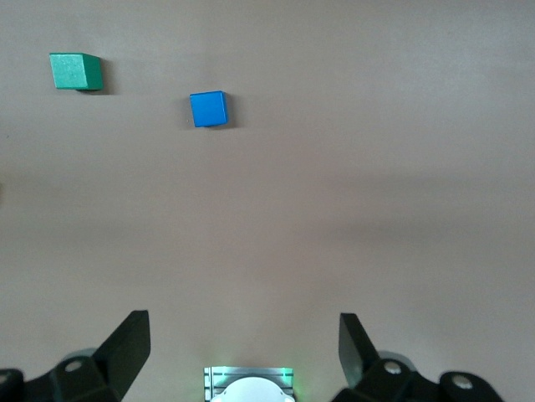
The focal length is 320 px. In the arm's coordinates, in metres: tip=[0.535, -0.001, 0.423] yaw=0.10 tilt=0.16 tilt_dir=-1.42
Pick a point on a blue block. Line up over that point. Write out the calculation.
Blue block: at (209, 105)
Spot straight below the gripper: (258, 171)
Gap right in the image ≈ -0.071 m
Gap up in the image ≈ 0.111 m
Image right, in the arm's axes = (cos(yaw), sin(yaw)) = (cos(0.10), sin(0.10)) = (0.995, 0.100)
Image up, in the arm's axes = (-sin(yaw), cos(yaw)) = (-0.100, 0.995)
Move = gap right × image right + gap up × image up = -0.071 × (0.995, 0.100) + 0.111 × (-0.100, 0.995) = (-0.082, 0.103) m
Target = tip + move = (0.535, -0.001) + (-0.082, 0.103) = (0.453, 0.102) m
Length of the move = √((-0.082)² + 0.103²) = 0.132 m
Lined up already (within 0.02 m)? 0.132 ≥ 0.02, so no
